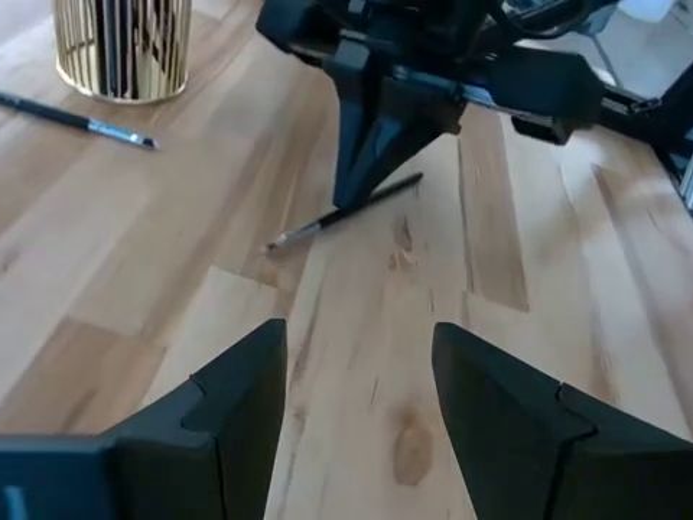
1. What distance is the surface at (107, 68) from the camera at? Tell me briefly.
270 mm, roughly.
2. Please tell me the depth of the surface at (314, 52) as seen from the camera. Answer in a sentence.
The camera is 281 mm from the surface at (314, 52).
3. How far does the surface at (656, 405) lie from the point of view of this shot? Tell me briefly.
260 mm, roughly.
